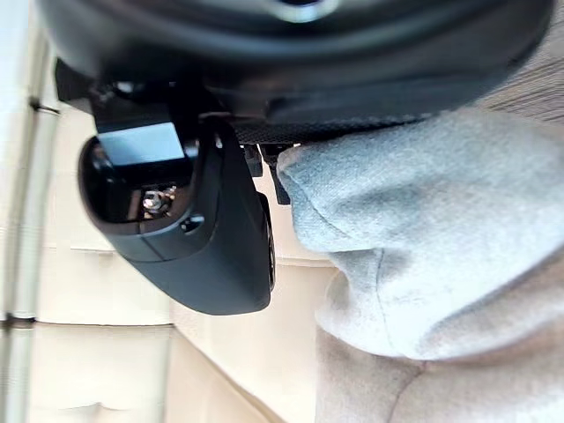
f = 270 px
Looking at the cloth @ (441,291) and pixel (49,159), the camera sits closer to the cloth @ (441,291).
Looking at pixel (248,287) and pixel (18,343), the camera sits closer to pixel (248,287).
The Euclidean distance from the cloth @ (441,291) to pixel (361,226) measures 3.3 cm.
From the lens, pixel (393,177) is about 7.2 cm away.
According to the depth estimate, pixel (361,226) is 7.6 cm from the camera.
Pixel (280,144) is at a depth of 8.0 cm.
